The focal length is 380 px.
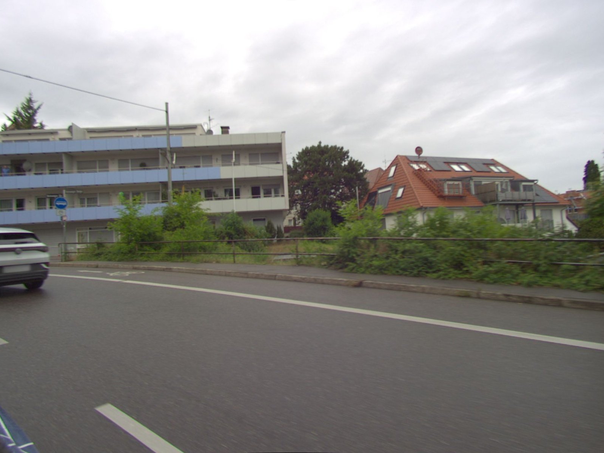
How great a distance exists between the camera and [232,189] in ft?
108

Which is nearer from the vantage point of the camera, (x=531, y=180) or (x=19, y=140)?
(x=19, y=140)

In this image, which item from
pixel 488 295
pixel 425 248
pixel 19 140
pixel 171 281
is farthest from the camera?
pixel 19 140

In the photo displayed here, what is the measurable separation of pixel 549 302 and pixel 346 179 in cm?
3960

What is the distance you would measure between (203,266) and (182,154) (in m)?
22.4

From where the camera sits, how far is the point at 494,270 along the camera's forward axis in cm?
811

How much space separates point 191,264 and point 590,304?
1196 centimetres

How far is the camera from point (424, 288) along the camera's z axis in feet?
25.0

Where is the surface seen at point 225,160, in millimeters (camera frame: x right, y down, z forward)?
(-6788, -5674, 33116)

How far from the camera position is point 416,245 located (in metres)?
9.06

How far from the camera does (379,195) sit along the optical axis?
4159cm

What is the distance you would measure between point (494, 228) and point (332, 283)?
13.5 feet

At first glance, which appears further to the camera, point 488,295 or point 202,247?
point 202,247

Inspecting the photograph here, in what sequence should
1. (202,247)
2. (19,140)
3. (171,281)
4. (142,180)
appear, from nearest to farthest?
(171,281)
(202,247)
(142,180)
(19,140)

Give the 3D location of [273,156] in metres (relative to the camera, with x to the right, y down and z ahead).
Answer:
(-2.57, -6.08, 33.49)

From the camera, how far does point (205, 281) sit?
10245mm

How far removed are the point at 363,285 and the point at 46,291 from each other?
7.70 m

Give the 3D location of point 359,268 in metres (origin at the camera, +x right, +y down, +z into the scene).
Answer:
(1.51, 1.07, 9.94)

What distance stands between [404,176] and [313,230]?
37.4ft

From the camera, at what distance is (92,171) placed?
105ft

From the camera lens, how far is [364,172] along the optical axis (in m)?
49.3

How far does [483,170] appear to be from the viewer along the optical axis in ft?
142

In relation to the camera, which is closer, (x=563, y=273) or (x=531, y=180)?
(x=563, y=273)
